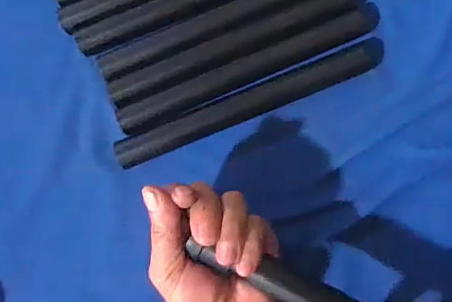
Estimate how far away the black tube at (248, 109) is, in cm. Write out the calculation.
Endpoints: (116, 158), (384, 49)
Real span ≈ 24.4 cm
Span in pixels = √((384 − 116)² + (158 − 49)²) = 289 px
Focal length ≈ 460 px
Distance = focal length × real span ÷ span in pixels = 460 × 24.4 ÷ 289 = 38.8 cm
